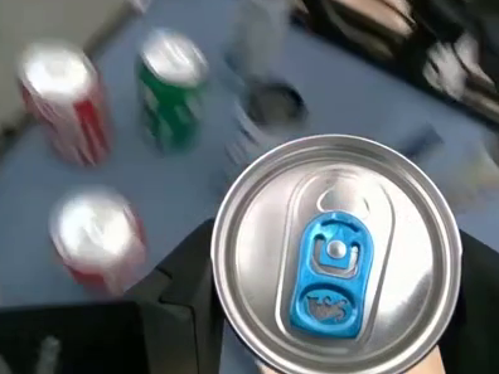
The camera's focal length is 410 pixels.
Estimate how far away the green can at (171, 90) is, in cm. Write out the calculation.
Actual size ≈ 5.5 cm
Opposite edges: (141, 90), (200, 90)
Apparent size = 200 - 141 = 59 px
Distance from the camera = focal length · actual size / apparent size = 410 · 5.5 / 59 = 38.2 cm
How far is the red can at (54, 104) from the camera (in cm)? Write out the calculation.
Actual size ≈ 6.0 cm
Opposite edges: (26, 109), (101, 97)
Apparent size = √((101 - 26)² + (109 - 97)²) = 76 px
Distance from the camera = focal length · actual size / apparent size = 410 · 6.0 / 76 = 32.4 cm
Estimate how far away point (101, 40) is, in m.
0.497
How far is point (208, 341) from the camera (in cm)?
7.7
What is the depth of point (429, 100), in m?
0.600
